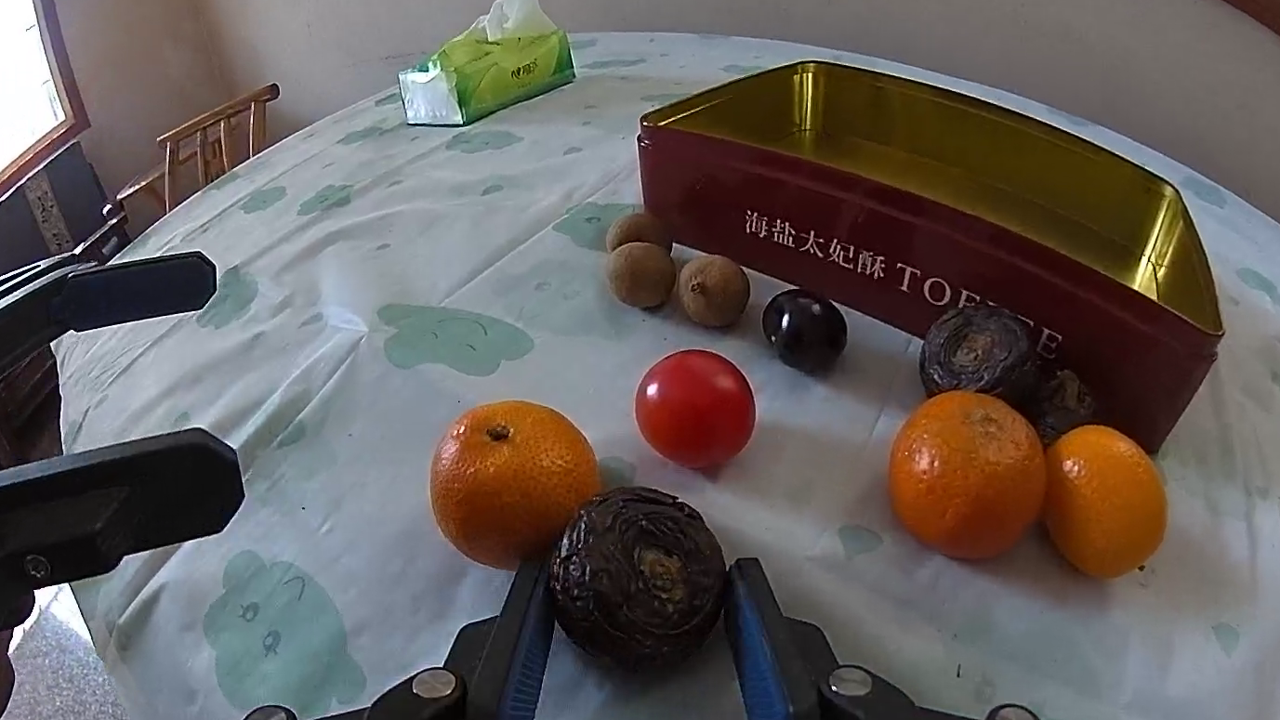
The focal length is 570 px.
If this photo were rotated 90 degrees clockwise, would the wrinkled dark fruit seen at (637, 563) be above or below the dark dried fruit seen at (1065, 404)? above
If the gripper ignored the item closer to the image's bottom edge, which of the dark dried fruit seen at (1065, 404) or the wrinkled dark fruit seen at (637, 563) would it pick? the dark dried fruit
If the wrinkled dark fruit seen at (637, 563) were nudged slightly to the left from the camera's view, would the wrinkled dark fruit seen at (637, 563) and the dark dried fruit seen at (1065, 404) end up further apart or closer together? further apart
